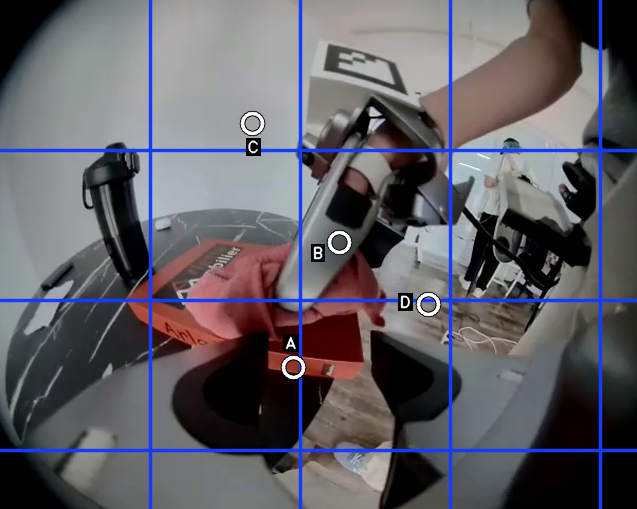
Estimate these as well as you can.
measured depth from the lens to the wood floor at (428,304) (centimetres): 116.1
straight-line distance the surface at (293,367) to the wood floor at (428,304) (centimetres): 145.3
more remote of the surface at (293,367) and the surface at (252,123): surface at (252,123)
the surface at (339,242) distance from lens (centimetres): 9.6
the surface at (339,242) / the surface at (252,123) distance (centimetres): 118.5
